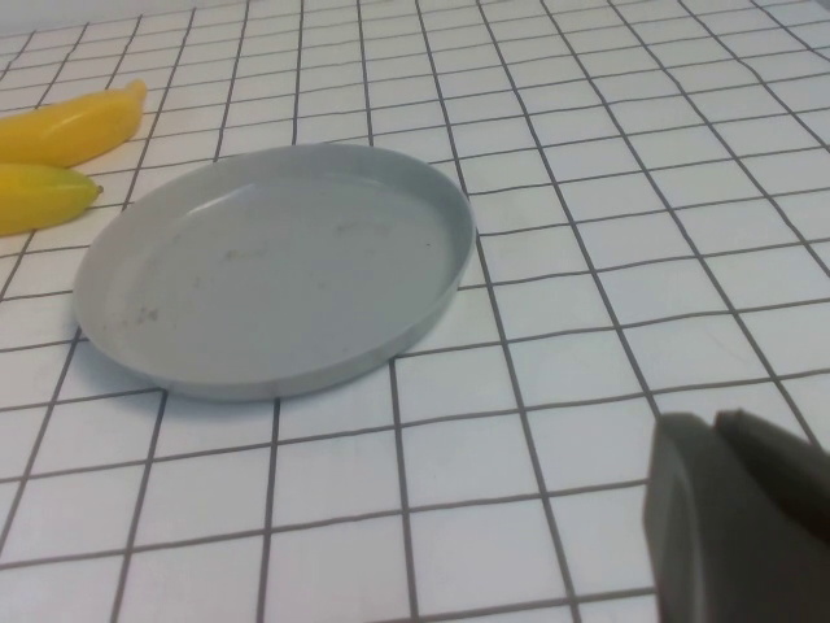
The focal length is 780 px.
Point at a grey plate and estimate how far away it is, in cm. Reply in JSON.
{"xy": [278, 271], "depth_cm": 39.1}
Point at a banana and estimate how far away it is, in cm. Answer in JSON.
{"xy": [68, 133], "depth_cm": 48.2}
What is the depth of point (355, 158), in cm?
44.6
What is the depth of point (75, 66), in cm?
63.5
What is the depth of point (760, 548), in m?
0.080
